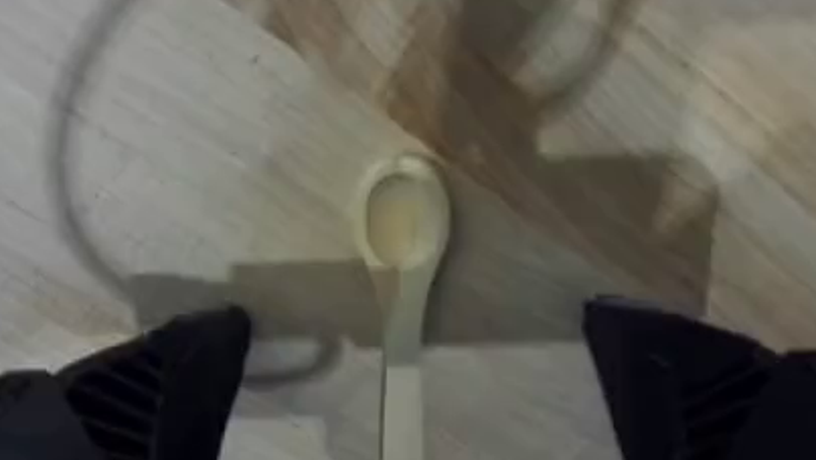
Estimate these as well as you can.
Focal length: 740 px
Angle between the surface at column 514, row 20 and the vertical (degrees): 90
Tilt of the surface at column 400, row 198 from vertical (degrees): 79
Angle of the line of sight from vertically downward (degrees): 23
